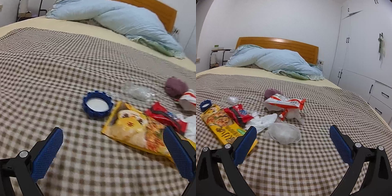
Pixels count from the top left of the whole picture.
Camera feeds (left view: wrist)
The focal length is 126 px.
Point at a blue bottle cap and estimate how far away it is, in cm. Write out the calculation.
Location: (97, 105)
Endpoints: (82, 104), (113, 104)
Size in the image = 113 - 82 = 31 px
True size ~ 5.3 cm
Distance = focal length * true size / size in the image = 126 * 5.3 / 31 = 21.5 cm
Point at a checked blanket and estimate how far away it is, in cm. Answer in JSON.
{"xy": [22, 78], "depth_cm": 22.6}
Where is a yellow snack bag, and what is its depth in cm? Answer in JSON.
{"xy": [134, 131], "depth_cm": 18.4}
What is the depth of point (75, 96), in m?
0.23
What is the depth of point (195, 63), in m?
1.55
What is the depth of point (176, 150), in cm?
8.1
